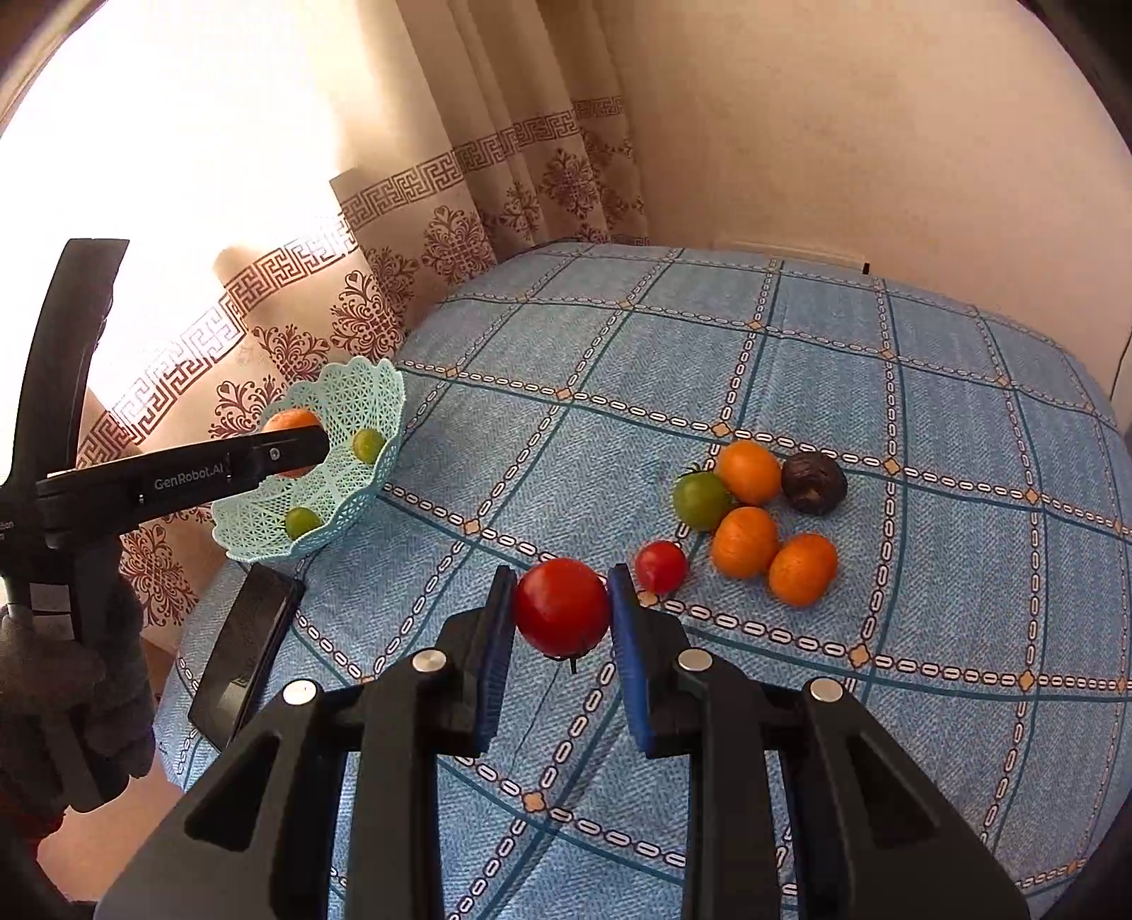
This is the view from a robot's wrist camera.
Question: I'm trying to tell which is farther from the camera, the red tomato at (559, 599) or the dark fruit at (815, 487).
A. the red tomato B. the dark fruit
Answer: B

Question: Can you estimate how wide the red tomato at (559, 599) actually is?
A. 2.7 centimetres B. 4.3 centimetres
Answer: A

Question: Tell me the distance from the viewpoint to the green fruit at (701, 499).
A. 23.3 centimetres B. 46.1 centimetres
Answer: A

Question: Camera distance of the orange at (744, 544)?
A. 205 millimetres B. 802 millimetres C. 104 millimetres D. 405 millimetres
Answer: A

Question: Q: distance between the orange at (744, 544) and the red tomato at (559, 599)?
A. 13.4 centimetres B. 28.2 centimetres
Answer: A

